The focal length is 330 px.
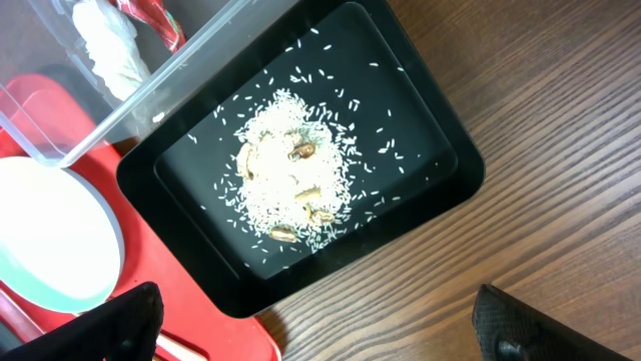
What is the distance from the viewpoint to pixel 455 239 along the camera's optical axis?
0.297 meters

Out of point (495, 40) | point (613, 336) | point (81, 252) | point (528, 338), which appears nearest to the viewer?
point (528, 338)

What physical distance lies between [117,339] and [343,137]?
0.758ft

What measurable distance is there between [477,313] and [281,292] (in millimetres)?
239

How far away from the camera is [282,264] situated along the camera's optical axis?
1.084 feet

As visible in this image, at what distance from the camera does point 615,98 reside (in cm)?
24.5

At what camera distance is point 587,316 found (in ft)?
0.975

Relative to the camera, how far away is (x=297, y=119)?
28.3 centimetres

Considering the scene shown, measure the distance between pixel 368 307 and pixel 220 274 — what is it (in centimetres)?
15.4

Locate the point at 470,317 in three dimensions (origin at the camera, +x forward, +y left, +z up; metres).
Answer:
(0.316, -0.150, -0.135)

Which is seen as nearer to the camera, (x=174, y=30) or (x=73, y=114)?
(x=174, y=30)

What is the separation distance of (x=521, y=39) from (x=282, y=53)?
0.607 feet

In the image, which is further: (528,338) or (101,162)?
(101,162)

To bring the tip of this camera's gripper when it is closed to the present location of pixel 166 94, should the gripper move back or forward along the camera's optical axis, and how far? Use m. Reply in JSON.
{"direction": "forward", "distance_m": 0.132}

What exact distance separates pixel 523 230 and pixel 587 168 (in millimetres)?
69

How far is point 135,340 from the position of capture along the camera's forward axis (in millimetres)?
82

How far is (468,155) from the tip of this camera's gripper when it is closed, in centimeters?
20.3

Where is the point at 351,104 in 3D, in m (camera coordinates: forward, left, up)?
(0.274, -0.028, 0.063)

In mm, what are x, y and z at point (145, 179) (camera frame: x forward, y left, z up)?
(313, 166, -1)

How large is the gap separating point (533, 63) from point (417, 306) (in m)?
0.237

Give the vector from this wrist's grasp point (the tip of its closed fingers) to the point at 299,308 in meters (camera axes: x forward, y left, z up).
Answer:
(0.252, 0.019, -0.103)

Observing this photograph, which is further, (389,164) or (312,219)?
(312,219)

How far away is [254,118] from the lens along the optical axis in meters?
0.291

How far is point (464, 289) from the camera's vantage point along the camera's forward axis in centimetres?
30.9

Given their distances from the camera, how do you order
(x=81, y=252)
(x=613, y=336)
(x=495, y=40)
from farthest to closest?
1. (x=81, y=252)
2. (x=613, y=336)
3. (x=495, y=40)

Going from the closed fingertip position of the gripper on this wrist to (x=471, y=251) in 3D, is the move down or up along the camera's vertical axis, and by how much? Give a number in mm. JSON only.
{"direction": "down", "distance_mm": 31}

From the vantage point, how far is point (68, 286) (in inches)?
15.05
